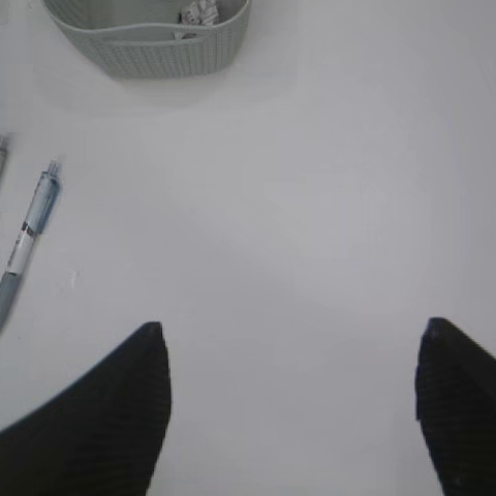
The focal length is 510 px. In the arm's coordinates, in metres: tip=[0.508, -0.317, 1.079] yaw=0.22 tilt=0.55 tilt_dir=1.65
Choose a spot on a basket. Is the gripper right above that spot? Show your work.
Basket: pixel (130, 36)
Going straight down, the gripper lands at: (253, 301)
Error right in the picture ≈ -0.089 m
Error up in the picture ≈ 0.188 m
Picture right, in the arm's axes = (cos(yaw), sin(yaw)) = (cos(0.22), sin(0.22)) = (0.976, 0.218)
Picture up, in the arm's axes = (-sin(yaw), cos(yaw)) = (-0.218, 0.976)
Move = error right × picture right + error up × picture up = -0.089 × (0.976, 0.218) + 0.188 × (-0.218, 0.976) = (-0.128, 0.164) m
Goal = tip + move = (0.508, -0.317) + (-0.128, 0.164) = (0.380, -0.153) m
Length of the move = √((-0.128)² + 0.164²) = 0.208 m
Lined up (within 0.02 m)? 0.208 ≥ 0.02, so no
